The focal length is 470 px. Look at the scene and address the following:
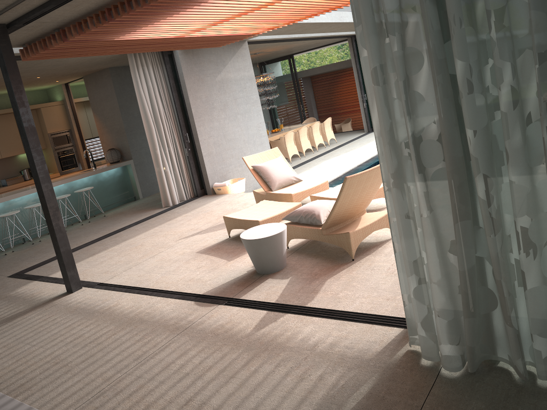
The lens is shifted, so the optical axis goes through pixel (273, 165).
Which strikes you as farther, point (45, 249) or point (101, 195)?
point (101, 195)

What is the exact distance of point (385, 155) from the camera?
2.54 m

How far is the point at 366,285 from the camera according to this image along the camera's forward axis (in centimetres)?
389

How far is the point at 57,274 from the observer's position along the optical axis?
616 cm

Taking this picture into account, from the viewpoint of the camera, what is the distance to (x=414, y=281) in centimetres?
262

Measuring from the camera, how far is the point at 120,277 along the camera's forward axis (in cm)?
547

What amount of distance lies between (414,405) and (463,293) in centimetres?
62

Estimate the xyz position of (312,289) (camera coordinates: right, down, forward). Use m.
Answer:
(0.34, 1.06, 4.04)

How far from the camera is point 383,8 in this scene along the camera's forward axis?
237 centimetres

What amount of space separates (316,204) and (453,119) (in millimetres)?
2840

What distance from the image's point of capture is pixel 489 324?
2.54 meters

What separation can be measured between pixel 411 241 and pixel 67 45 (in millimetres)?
4937

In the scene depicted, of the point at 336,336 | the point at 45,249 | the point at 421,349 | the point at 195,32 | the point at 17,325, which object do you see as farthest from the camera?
the point at 45,249

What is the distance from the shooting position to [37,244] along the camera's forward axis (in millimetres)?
8170

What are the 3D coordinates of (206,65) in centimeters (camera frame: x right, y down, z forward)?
(-134, -201, 952)

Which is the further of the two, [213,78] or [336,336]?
[213,78]

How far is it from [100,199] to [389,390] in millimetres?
8580

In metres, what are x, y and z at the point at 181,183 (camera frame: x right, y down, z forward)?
(-1.79, 0.36, 9.16)

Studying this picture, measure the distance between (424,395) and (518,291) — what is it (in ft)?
2.37

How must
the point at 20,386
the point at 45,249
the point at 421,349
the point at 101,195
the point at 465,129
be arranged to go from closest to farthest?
1. the point at 465,129
2. the point at 421,349
3. the point at 20,386
4. the point at 45,249
5. the point at 101,195

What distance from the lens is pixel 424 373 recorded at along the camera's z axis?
2.61 meters

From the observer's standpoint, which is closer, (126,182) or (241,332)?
(241,332)

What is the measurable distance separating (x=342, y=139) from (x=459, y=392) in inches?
526
